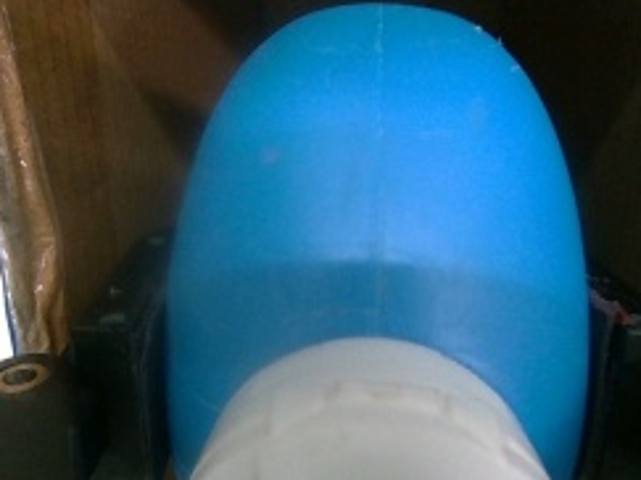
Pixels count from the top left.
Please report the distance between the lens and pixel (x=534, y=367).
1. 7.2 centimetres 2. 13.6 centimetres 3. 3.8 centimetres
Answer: 1
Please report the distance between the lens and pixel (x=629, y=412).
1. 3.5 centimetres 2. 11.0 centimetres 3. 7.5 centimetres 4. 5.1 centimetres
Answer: 3
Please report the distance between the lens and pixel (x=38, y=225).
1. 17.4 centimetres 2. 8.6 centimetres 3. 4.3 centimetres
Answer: 2
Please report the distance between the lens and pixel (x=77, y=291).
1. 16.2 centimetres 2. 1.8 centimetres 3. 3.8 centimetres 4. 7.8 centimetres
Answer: 4
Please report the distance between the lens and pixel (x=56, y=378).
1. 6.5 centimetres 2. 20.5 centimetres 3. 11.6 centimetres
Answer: 1
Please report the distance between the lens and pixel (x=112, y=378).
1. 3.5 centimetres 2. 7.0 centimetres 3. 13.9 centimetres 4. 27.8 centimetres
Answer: 2
